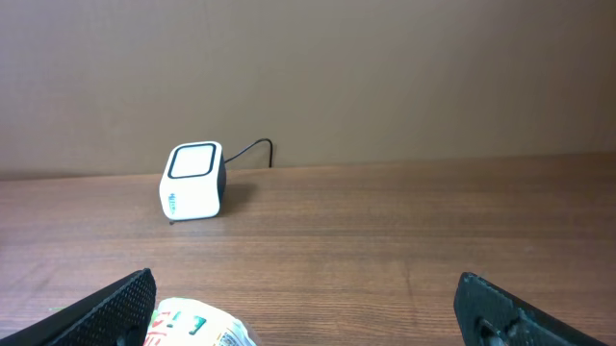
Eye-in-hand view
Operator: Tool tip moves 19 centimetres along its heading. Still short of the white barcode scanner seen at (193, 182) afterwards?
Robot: Yep
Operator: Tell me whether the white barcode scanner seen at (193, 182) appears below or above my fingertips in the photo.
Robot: In the photo, the white barcode scanner seen at (193, 182) is above the fingertips.
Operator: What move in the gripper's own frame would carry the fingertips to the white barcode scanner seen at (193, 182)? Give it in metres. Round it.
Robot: Move the gripper 0.17 metres to the left, 0.14 metres down and 0.35 metres forward.
